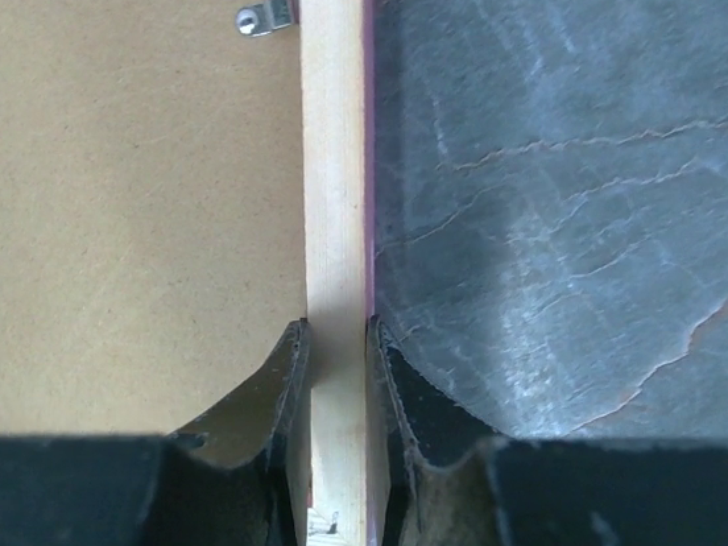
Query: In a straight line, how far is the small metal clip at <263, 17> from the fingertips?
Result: About 82 mm straight-line.
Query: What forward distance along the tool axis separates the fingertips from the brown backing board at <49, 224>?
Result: Close to 37 mm.
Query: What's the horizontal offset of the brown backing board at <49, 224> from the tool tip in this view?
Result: Something like 88 mm to the left.
